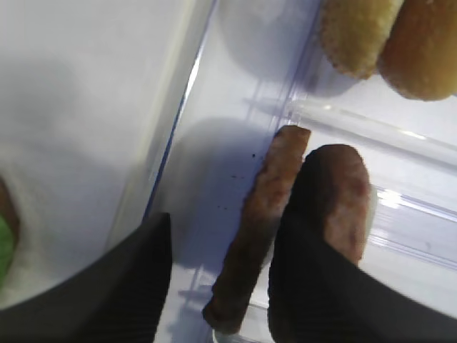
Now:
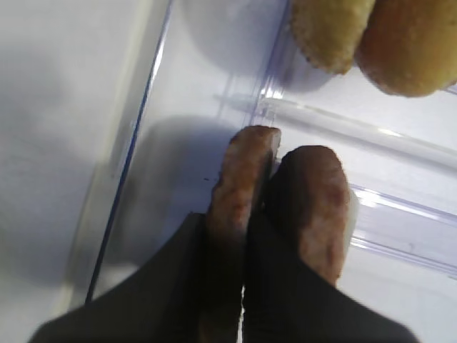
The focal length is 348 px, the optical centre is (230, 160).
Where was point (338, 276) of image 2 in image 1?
[360, 258]
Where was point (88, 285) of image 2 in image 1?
hidden
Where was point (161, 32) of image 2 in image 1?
[198, 41]
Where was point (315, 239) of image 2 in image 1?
[340, 221]
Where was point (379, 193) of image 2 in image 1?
[398, 193]
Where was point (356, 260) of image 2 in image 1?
[375, 257]
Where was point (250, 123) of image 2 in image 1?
[277, 124]
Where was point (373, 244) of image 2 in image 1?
[390, 242]
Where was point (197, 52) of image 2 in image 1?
[230, 59]
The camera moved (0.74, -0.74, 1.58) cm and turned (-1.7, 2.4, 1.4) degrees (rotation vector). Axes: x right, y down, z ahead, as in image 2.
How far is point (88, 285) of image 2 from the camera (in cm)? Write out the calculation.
In image 1: hidden, so can't triangulate
Depth by eye ≈ 19.8 cm
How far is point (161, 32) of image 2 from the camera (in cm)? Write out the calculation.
In image 1: (198, 41)
Lens distortion: small
With the camera's turn undone = (198, 41) rotated by (1.7, -2.4, -1.4) degrees = (180, 30)
Parallax in x = 180 - 161 = 19 px
Pixels from centre = 180 - 230 = -50 px
Depth = (focal length * move right - pixels from centre * move ahead) / parallax = (348 * 0.74 - (-50) * 1.58) / 19 = (257.52 - (-79)) / 19 = 336.52 / 19 = 17.7 cm
